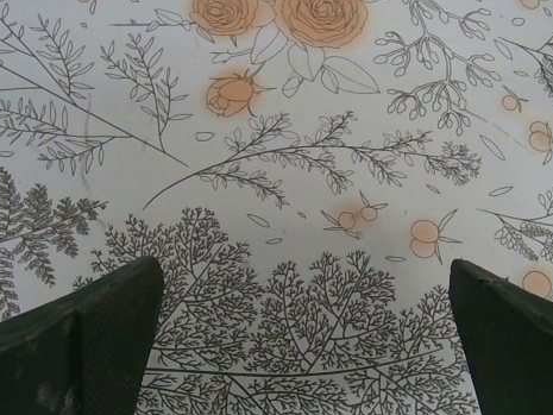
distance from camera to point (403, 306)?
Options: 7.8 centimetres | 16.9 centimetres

16.9 centimetres

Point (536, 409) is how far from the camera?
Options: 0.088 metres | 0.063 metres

0.088 metres

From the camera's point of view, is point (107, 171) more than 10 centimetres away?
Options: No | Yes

Yes

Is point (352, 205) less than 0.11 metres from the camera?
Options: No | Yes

No

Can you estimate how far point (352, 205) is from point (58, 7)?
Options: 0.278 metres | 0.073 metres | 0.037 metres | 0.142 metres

0.142 metres

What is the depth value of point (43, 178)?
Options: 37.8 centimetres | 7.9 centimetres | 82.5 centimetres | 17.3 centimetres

17.3 centimetres

